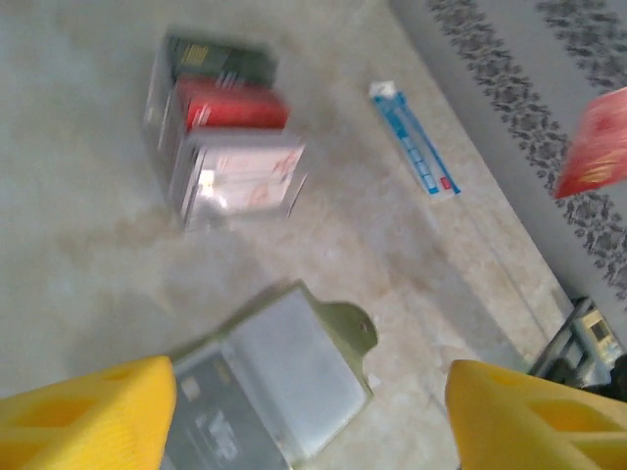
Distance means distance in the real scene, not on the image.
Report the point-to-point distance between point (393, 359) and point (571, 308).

43.1 cm

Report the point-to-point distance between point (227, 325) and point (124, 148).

15.1 cm

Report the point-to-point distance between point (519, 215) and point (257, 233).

58.8 cm

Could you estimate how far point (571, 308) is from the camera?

60.3 cm

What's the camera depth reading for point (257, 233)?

31.8 cm

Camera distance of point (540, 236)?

69.4 cm

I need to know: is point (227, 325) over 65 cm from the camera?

no

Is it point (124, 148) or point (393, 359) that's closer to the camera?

point (124, 148)

